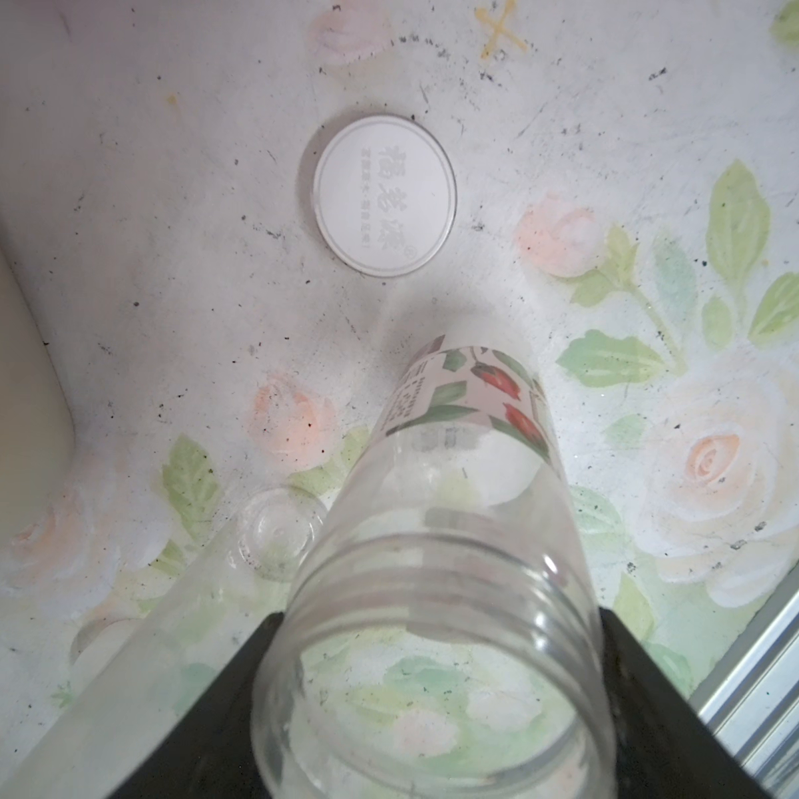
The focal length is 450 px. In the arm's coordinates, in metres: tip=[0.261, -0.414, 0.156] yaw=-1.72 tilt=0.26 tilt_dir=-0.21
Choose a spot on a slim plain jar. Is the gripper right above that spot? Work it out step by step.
Slim plain jar: at (274, 534)
Where the gripper would land: (439, 427)
Offset right in the image ≈ -0.090 m
Offset up in the image ≈ -0.054 m
Image right, in the arm's axes = (cos(yaw), sin(yaw)) = (cos(-1.72), sin(-1.72)) = (-0.149, -0.989)
Image up, in the arm's axes = (-sin(yaw), cos(yaw)) = (0.989, -0.149)
Move = offset right * image right + offset up * image up = -0.090 * (-0.149, -0.989) + (-0.054) * (0.989, -0.149) = (-0.040, 0.097) m
Goal = tip + move = (0.261, -0.414) + (-0.040, 0.097) = (0.221, -0.317) m
Distance to move = sqrt((-0.040)^2 + 0.097^2) = 0.105 m
Lined up (within 0.02 m)? 0.105 >= 0.02, so no
